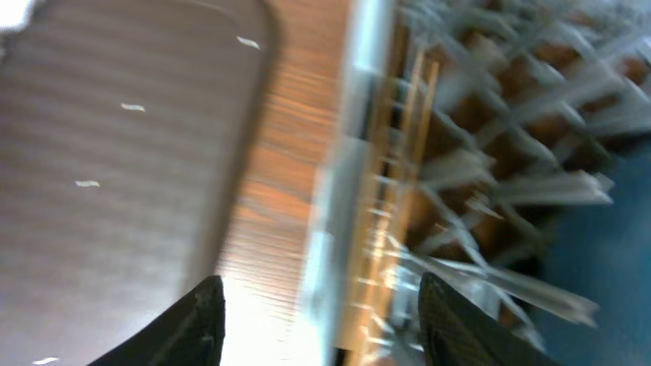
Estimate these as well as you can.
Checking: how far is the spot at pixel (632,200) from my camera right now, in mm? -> 158 millimetres from the camera.
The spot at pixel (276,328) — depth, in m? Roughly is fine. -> Estimated at 0.23 metres.
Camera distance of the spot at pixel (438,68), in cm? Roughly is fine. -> Approximately 23 centimetres.
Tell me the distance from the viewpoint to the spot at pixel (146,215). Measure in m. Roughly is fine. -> Somewhere near 0.23 metres.
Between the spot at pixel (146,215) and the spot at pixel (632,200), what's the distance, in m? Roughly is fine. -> I get 0.28 metres.
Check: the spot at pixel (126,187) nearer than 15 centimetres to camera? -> No
